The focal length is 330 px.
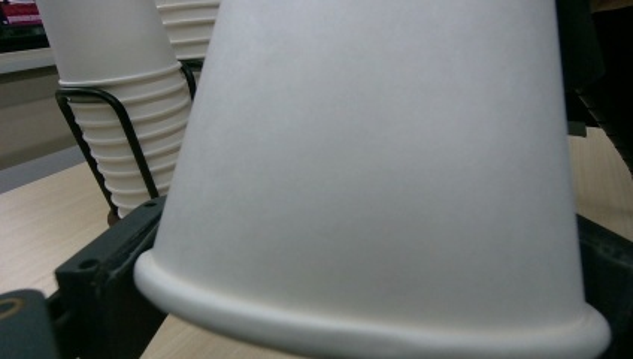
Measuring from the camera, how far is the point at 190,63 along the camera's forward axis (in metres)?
0.29

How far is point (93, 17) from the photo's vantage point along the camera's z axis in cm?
21.1

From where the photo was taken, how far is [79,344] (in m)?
0.07

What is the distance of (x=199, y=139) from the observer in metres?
0.07

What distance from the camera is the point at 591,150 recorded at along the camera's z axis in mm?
354

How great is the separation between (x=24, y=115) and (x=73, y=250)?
1.45 m

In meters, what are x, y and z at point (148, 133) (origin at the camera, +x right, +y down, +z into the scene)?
(-0.127, -0.035, 0.243)

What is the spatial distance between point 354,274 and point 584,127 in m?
0.47

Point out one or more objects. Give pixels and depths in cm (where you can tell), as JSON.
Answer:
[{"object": "light wooden table", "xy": [41, 225], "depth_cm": 31.9}, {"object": "black wire holder", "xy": [130, 141]}, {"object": "white paper cup", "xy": [373, 163], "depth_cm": 5.4}]

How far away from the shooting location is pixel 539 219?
2.18 inches

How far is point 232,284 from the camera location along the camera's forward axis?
0.06 metres

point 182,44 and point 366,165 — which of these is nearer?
point 366,165

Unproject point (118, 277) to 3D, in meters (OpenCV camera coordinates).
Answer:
(-0.041, 0.020, 0.066)

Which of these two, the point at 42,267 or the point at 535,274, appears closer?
the point at 535,274

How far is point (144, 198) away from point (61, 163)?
66.32 inches

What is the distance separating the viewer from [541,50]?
0.200ft

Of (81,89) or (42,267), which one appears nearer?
(81,89)

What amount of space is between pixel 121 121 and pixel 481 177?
0.799 feet
